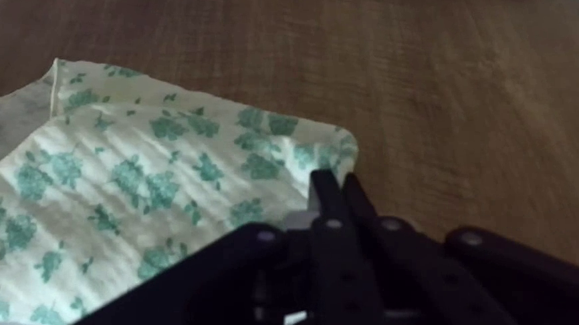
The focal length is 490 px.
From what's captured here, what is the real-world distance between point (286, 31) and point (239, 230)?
178 mm

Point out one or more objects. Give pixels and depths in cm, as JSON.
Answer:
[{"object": "cloth", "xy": [138, 187], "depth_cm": 18.5}]

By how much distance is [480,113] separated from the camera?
0.248 metres

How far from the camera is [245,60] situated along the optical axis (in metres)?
0.258

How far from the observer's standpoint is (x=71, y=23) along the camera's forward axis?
0.264m

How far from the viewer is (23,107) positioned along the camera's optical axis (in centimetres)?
21.7

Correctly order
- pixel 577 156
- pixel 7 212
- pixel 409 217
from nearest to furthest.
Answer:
1. pixel 7 212
2. pixel 409 217
3. pixel 577 156

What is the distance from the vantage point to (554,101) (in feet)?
0.850

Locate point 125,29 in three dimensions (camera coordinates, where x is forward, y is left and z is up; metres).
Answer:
(0.265, 0.092, 0.074)

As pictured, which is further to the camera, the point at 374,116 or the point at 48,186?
the point at 374,116

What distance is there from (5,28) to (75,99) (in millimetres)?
101

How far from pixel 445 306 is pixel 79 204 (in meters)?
0.137

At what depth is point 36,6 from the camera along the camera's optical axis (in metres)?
0.271

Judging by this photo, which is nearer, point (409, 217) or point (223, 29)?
point (409, 217)

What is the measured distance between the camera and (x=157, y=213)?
181mm

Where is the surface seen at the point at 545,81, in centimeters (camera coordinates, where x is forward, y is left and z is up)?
(26.8, -13.3, 4.3)

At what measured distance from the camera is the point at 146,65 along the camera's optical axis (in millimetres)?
248

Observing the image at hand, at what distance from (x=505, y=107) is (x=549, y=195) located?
5.2 centimetres
